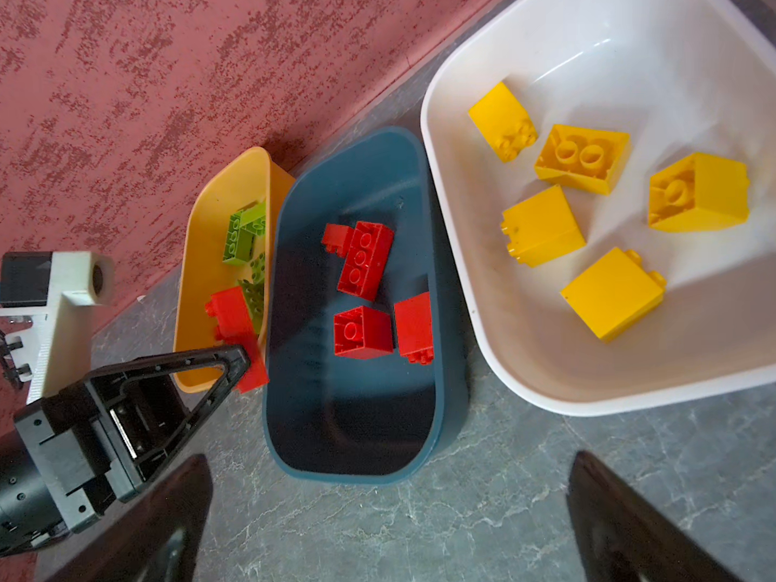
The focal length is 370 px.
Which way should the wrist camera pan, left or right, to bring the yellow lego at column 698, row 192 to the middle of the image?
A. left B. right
B
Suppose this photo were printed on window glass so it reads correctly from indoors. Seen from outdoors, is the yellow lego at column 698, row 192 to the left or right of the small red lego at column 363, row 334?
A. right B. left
B
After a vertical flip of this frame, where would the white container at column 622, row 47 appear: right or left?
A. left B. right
B
